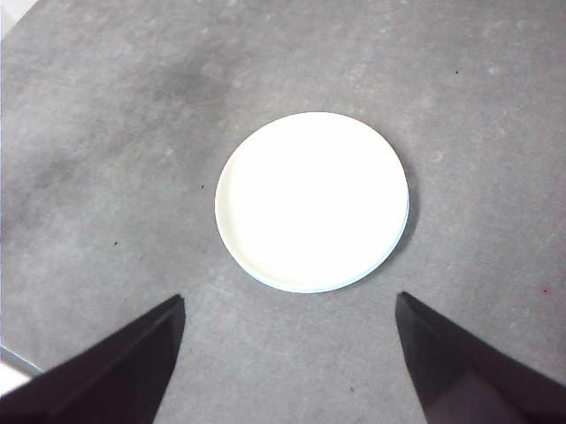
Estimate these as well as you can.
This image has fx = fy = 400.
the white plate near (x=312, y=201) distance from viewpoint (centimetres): 44.1
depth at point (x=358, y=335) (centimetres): 37.2
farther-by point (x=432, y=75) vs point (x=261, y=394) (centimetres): 12.6
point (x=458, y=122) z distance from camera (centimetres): 45.4
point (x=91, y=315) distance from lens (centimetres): 43.9
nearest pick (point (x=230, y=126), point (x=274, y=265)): point (x=274, y=265)
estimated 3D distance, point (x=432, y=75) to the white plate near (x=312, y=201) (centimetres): 22.3
